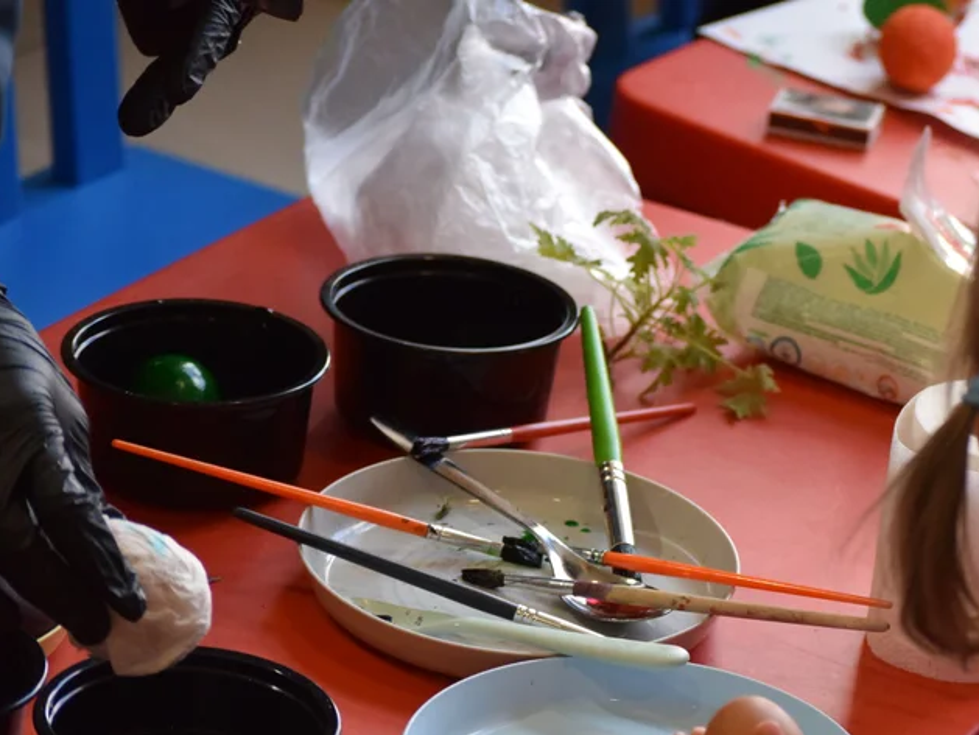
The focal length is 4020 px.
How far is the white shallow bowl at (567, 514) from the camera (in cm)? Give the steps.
Edge pixels: (306, 577), (736, 544)
Real span ≈ 20.7 cm
Apparent span = √((736 - 306)² + (577 - 544)²) = 431 px
Distance = focal length × real span / apparent span = 4020 × 20.7 / 431 = 193.1 cm
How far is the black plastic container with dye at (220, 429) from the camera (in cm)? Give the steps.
Edge pixels: (60, 357), (329, 357)
Real span ≈ 12.8 cm
Apparent span = 329 - 60 = 269 px
Distance = focal length × real span / apparent span = 4020 × 12.8 / 269 = 191.3 cm
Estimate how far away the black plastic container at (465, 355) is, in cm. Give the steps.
Edge pixels: (323, 308), (578, 308)
Real span ≈ 12.6 cm
Apparent span = 578 - 323 = 255 px
Distance = focal length × real span / apparent span = 4020 × 12.6 / 255 = 198.6 cm
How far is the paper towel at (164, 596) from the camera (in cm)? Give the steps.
Edge pixels: (142, 524), (142, 676)
Real span ≈ 6.4 cm
Apparent span = 676 - 524 = 152 px
Distance = focal length × real span / apparent span = 4020 × 6.4 / 152 = 169.3 cm
